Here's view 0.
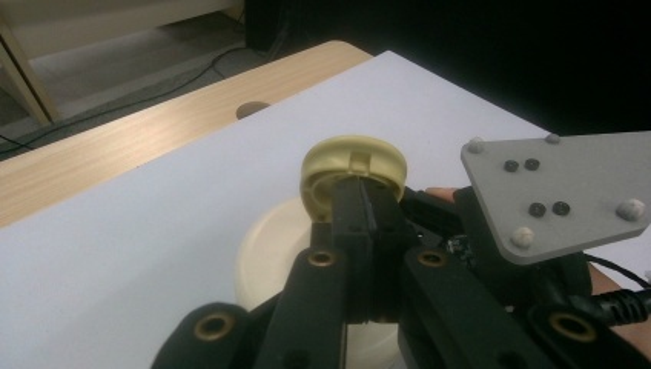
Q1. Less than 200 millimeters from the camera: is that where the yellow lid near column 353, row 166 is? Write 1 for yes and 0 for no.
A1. 1

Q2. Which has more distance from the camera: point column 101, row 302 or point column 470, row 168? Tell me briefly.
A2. Probably point column 101, row 302.

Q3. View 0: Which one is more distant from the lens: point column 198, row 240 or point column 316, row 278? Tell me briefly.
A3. Point column 198, row 240 is deeper.

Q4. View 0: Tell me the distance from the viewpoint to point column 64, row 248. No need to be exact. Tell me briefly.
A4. Approximately 241 millimeters.

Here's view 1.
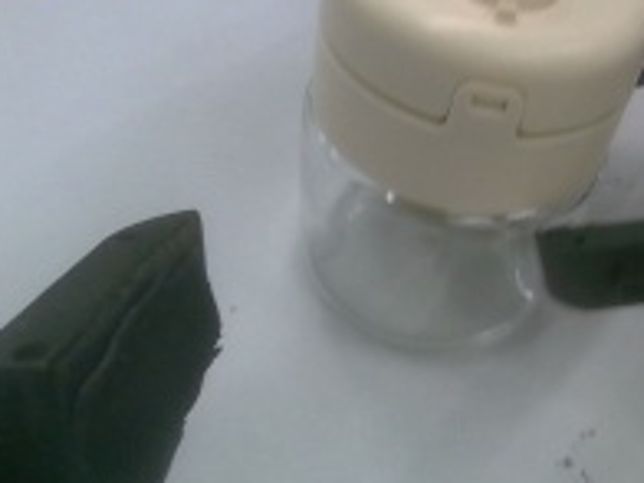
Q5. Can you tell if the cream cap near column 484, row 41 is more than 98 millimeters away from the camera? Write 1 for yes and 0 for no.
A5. 1

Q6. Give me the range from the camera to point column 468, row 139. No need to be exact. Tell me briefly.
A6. Approximately 147 millimeters.

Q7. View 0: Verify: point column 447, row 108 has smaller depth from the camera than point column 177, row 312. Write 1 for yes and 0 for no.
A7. 0

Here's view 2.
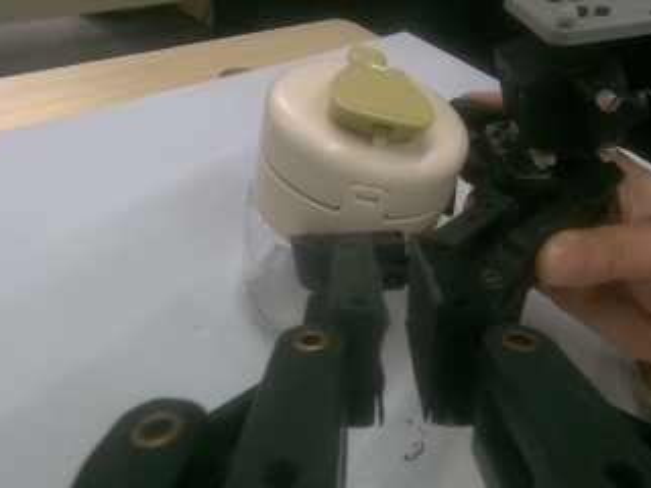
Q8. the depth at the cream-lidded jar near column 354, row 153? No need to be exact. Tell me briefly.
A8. Estimated at 140 millimeters.

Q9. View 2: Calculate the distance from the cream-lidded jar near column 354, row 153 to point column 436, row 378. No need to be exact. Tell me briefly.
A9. Around 82 millimeters, point to point.

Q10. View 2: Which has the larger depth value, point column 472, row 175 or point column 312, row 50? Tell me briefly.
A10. Point column 312, row 50 is farther.

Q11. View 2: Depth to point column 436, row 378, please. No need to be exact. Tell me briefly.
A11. Somewhere near 79 millimeters.

